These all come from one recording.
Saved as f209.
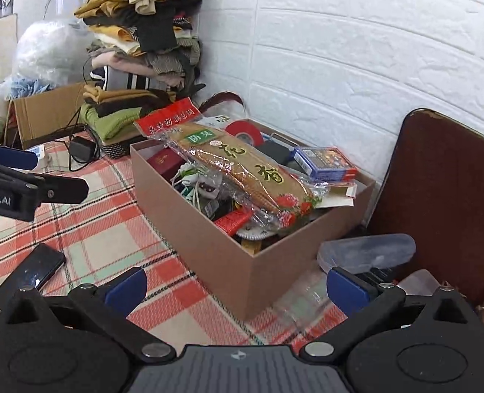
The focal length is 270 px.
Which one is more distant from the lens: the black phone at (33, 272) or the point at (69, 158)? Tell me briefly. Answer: Probably the point at (69, 158).
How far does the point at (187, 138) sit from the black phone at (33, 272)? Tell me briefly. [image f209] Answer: Roughly 12.1 inches.
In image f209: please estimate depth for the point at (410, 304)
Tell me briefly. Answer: About 2.9 inches.
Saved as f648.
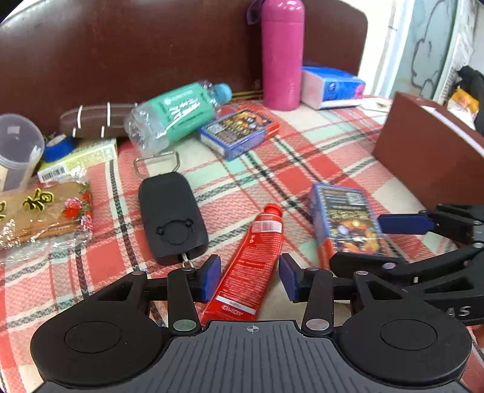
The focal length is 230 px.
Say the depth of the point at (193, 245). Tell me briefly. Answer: Maybe 6.3 inches.
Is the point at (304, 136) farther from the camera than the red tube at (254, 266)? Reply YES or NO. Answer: YES
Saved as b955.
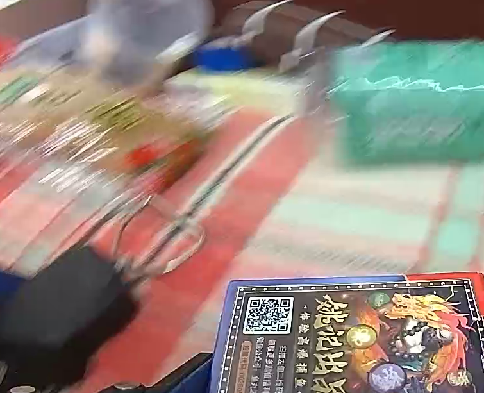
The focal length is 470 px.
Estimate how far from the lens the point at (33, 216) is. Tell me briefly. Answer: Roughly 11.3 inches.
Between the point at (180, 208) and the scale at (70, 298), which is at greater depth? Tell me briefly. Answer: the point at (180, 208)
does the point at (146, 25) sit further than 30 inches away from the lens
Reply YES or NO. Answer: NO
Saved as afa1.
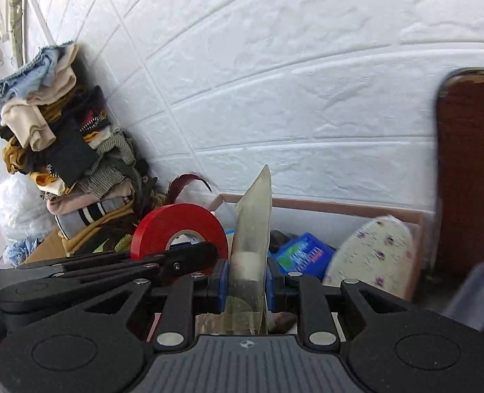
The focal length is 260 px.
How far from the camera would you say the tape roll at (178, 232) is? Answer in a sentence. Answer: Its depth is about 6.9 inches.
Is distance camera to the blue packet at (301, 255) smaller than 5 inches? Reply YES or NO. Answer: NO
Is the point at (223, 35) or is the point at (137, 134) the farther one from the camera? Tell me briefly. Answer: Farther: the point at (137, 134)
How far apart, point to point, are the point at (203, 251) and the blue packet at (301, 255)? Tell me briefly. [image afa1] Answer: Just about 4.5 inches.
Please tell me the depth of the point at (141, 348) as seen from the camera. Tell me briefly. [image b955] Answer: 7.2 inches or so.
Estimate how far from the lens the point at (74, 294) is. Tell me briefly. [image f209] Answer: Roughly 3.0 inches from the viewpoint.
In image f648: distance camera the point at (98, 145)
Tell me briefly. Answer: Roughly 9.0 inches.
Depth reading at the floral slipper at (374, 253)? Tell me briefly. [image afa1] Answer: Roughly 8.0 inches.
